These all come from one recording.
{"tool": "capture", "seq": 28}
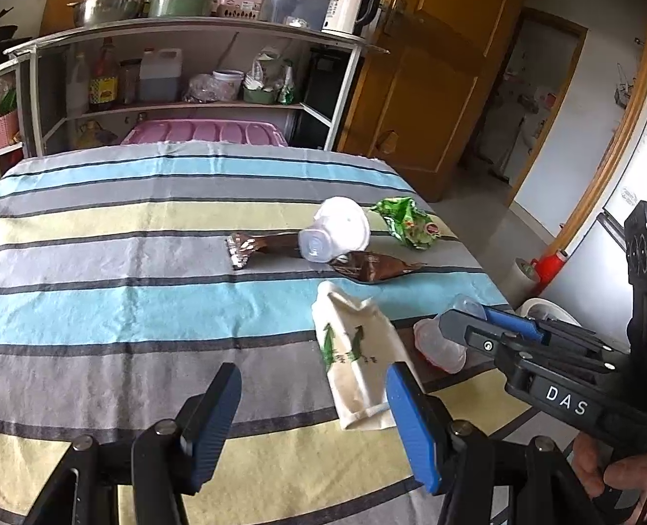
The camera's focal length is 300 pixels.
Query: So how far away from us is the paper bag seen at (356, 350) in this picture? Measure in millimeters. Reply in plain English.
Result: Measured from the camera, the paper bag seen at (356, 350) is 145 millimetres away.
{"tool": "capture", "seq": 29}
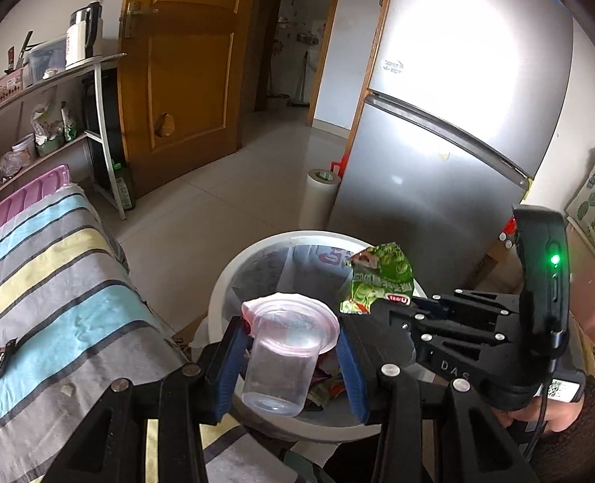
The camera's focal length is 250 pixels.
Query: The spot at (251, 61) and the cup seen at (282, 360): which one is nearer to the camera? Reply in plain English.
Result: Out of the spot at (251, 61) and the cup seen at (282, 360), closest to the camera is the cup seen at (282, 360).
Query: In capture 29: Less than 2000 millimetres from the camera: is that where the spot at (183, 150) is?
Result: yes
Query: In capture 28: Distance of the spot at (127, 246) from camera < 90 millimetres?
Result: no
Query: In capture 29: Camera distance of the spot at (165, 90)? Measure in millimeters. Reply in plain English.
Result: The spot at (165, 90) appears at a camera distance of 871 millimetres.
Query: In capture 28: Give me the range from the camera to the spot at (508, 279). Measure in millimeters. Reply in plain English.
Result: The distance between the lens and the spot at (508, 279) is 964 millimetres.
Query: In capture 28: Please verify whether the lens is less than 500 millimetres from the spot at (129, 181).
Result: yes
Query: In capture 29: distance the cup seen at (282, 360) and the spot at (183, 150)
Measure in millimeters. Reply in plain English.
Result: A straight line from the cup seen at (282, 360) to the spot at (183, 150) would be 1340 millimetres long.
